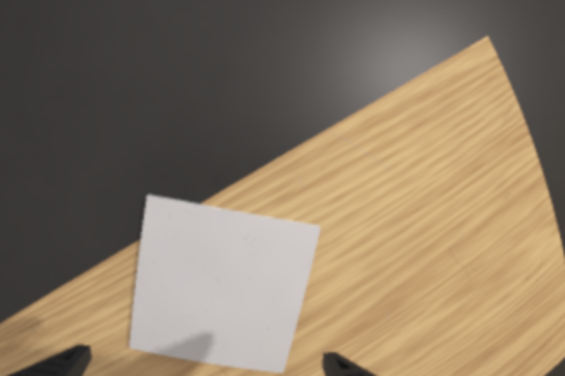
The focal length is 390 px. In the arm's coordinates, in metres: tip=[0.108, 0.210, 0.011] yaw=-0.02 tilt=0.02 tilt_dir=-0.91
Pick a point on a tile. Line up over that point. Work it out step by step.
Tile: pixel (220, 284)
Going straight down, the gripper lands at: (212, 285)
Error right in the picture ~ 0.004 m
Error up in the picture ~ 0.001 m
Picture right, in the arm's axes = (cos(yaw), sin(yaw)) = (cos(-0.02), sin(-0.02)) = (1.000, -0.020)
Picture up, in the arm's axes = (-sin(yaw), cos(yaw)) = (0.020, 1.000)
Move = error right * picture right + error up * picture up = 0.004 * (1.000, -0.020) + 0.001 * (0.020, 1.000) = (0.004, 0.001) m
Goal = tip + move = (0.108, 0.210) + (0.004, 0.001) = (0.112, 0.211) m
Distance to move = sqrt(0.004**2 + 0.001**2) = 0.004 m
Lined up before the move (within 0.02 m)? 0.004 < 0.02, so yes
